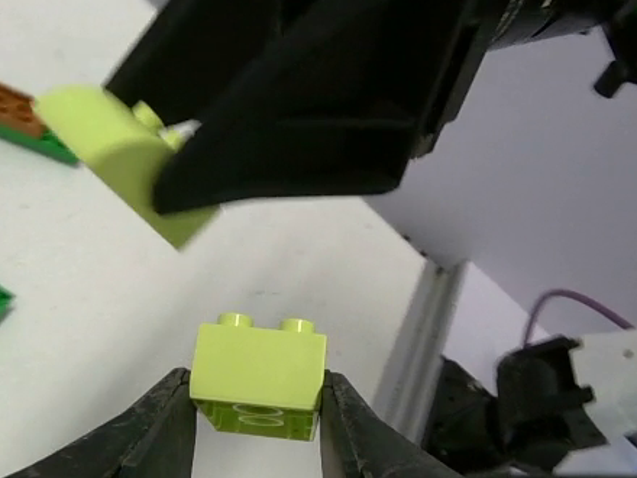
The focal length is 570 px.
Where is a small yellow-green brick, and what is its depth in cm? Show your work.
Pixel: (258, 383)
Edge pixels: (192, 368), (322, 382)
Size in the image = sqrt((322 - 192)^2 + (382 - 368)^2) = 131 px
True size: about 3.1 cm
Depth = focal length * true size / size in the image = 570 * 3.1 / 131 = 13.5 cm
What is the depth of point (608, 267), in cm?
66.4
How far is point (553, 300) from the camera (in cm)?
71.4
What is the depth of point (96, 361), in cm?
37.7
